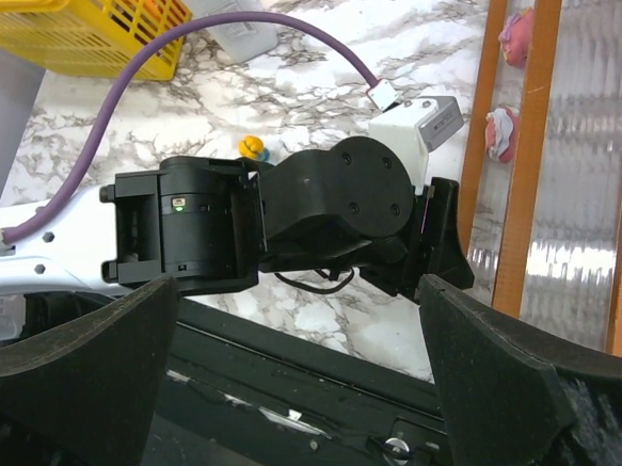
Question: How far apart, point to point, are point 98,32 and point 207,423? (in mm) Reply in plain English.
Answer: 519 mm

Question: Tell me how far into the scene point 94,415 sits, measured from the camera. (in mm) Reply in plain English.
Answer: Roughly 92 mm from the viewpoint.

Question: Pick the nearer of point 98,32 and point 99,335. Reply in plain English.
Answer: Point 99,335, I think.

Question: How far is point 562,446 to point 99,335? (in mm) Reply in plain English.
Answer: About 92 mm.

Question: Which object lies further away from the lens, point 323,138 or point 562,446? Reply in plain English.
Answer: point 323,138

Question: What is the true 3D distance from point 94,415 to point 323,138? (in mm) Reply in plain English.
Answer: It comes to 509 mm.

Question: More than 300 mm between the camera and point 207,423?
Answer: Yes.

